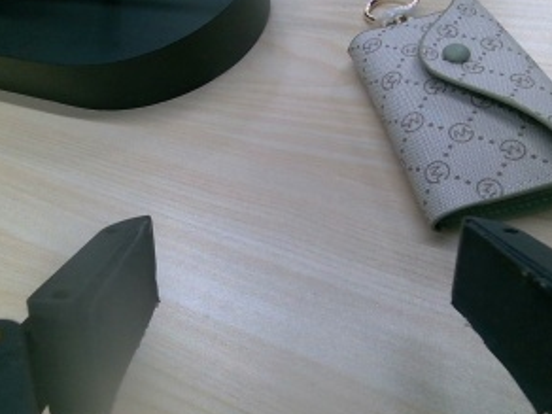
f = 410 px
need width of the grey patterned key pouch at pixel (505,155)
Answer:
6.0 cm.
